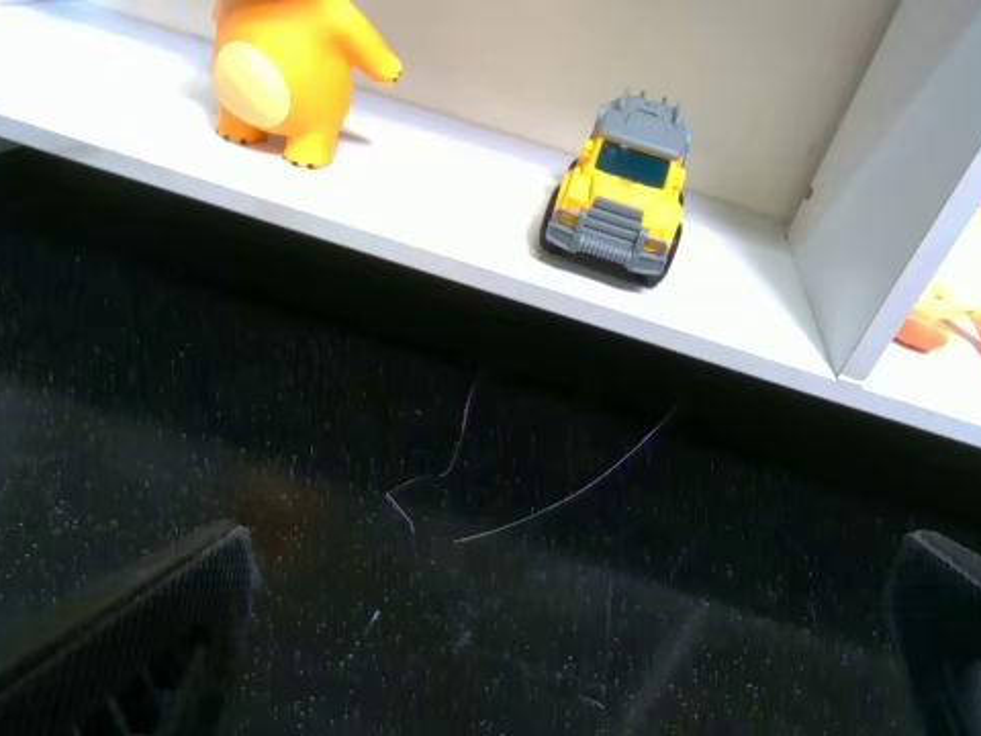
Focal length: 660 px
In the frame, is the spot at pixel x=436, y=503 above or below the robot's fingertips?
above
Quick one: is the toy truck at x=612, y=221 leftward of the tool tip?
no
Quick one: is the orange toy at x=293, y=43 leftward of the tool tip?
yes
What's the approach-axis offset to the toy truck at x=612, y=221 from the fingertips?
22.2 centimetres
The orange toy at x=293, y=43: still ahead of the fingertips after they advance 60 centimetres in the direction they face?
no
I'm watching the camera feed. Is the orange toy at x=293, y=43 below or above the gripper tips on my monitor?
above
